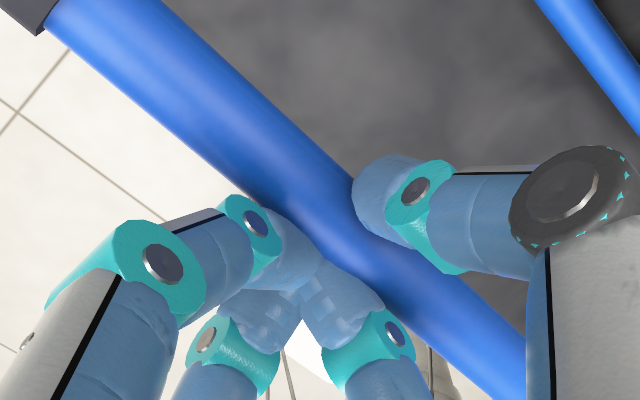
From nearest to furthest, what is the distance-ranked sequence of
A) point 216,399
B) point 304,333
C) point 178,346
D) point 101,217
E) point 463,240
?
point 463,240, point 216,399, point 304,333, point 101,217, point 178,346

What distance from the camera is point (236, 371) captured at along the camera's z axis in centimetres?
11.2

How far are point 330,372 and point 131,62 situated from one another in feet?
0.22

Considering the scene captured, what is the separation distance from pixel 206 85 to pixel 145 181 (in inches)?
45.66

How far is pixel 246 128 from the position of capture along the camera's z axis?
10.2 centimetres

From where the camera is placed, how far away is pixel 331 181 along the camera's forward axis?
0.363ft

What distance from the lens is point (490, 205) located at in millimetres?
78

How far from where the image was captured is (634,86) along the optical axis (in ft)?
0.78

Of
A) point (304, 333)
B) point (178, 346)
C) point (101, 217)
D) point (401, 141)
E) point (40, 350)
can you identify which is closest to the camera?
point (40, 350)

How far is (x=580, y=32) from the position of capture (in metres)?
0.23

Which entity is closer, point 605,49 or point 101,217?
point 605,49

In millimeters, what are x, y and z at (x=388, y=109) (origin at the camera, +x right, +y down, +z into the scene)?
(29, -39, 258)

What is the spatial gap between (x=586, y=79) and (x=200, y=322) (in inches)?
49.88

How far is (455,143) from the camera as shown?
0.878ft

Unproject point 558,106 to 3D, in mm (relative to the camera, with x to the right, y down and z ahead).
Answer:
(103, -40, 260)

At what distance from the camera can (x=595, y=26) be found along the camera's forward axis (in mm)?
226

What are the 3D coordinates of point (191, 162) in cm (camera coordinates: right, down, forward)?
(-25.4, -7.4, 119.0)

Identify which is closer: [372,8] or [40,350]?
[40,350]

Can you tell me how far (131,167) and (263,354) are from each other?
1.14 m

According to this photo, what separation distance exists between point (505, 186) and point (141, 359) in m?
0.05

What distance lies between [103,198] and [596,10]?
1143 millimetres

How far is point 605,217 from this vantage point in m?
0.06
